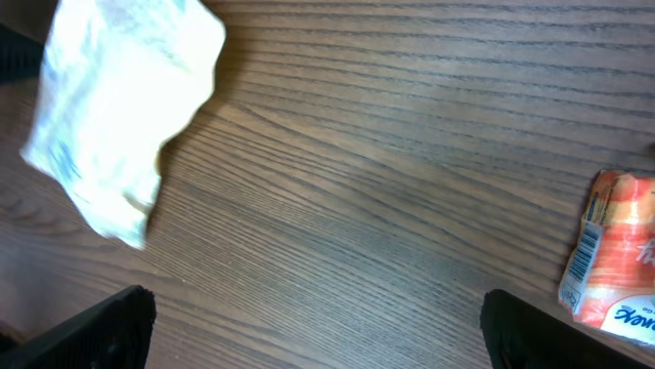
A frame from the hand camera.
1. How far is the snack pouch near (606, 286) from the closed-fingertip point along each camera axis (x right, y down, z forward)? Report x, y, z in millimeters, measured from the fingertips.
130, 13, 57
2. Relative to the gripper's fingertips, what are the x, y and z of the barcode label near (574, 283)? Camera axes x right, y down, z forward; units millimeters.
126, 16, 71
